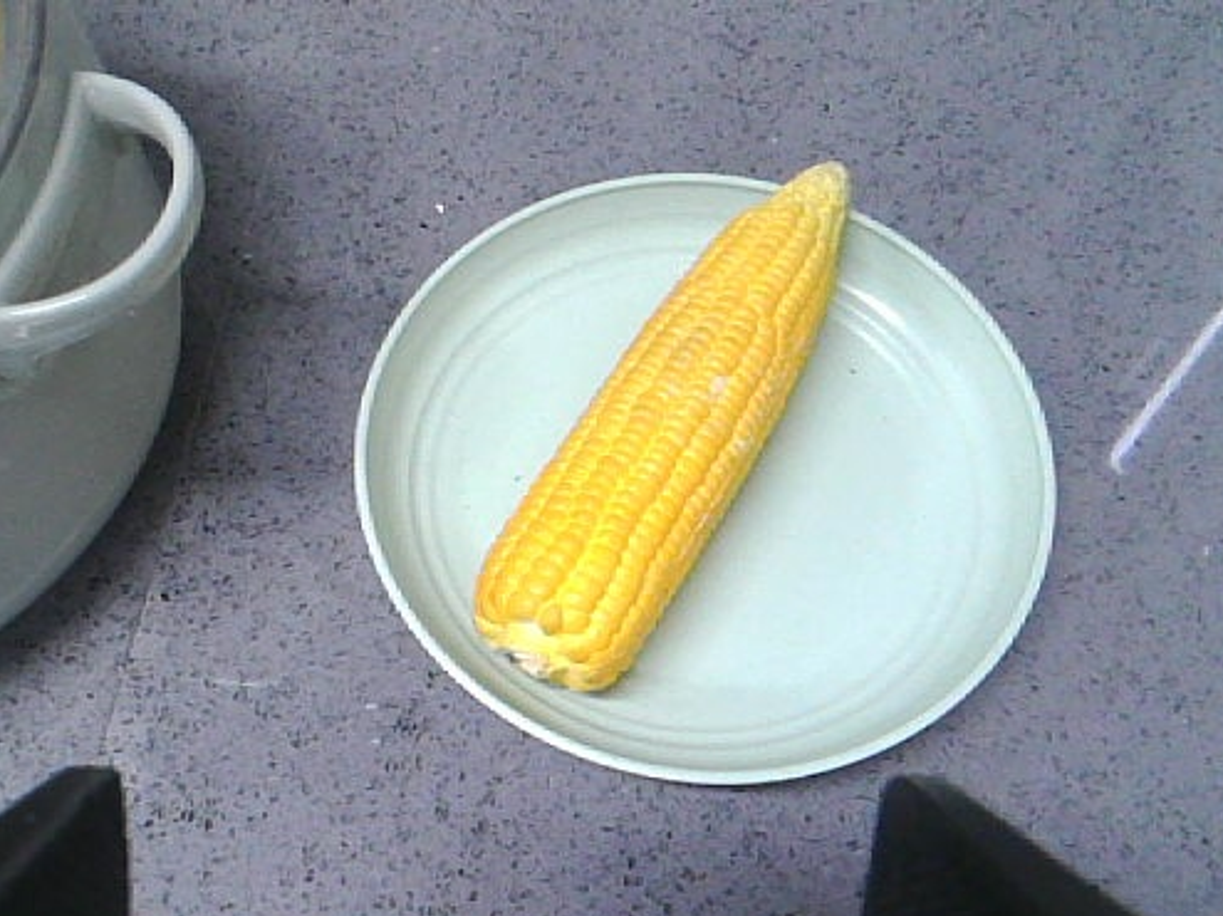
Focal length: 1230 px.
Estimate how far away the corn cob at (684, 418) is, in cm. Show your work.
Physical span ≈ 4.4 cm
Endpoints: (612, 373), (750, 460)
Apparent span = √((750 − 612)² + (460 − 373)²) = 163 px
Depth = focal length × physical span / apparent span = 1230 × 4.4 / 163 = 33.2 cm
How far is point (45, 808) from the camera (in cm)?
10.6
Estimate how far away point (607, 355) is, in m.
0.384
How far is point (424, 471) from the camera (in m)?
0.362
